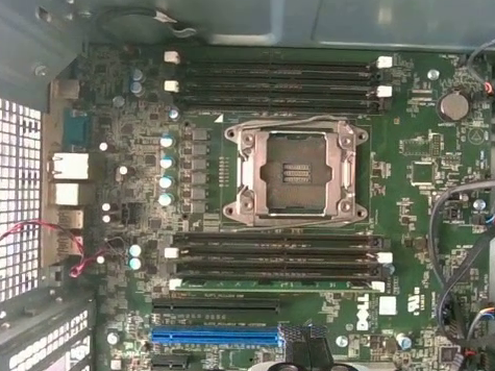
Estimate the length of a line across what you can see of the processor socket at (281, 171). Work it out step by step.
True size ~ 8.4 cm
Opposite edges: (238, 171), (354, 171)
Size in pixels = 354 - 238 = 116 px
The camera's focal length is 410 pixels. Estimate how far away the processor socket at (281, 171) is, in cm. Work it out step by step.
Depth = focal length * true size / size in pixels = 410 * 8.4 / 116 = 29.7 cm
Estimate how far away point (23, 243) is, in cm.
24.5
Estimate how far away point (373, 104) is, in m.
0.298
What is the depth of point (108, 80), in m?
0.300
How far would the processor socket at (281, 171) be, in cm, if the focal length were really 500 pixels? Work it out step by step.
Depth = focal length * true size / size in pixels = 500 * 8.4 / 116 = 36.2 cm
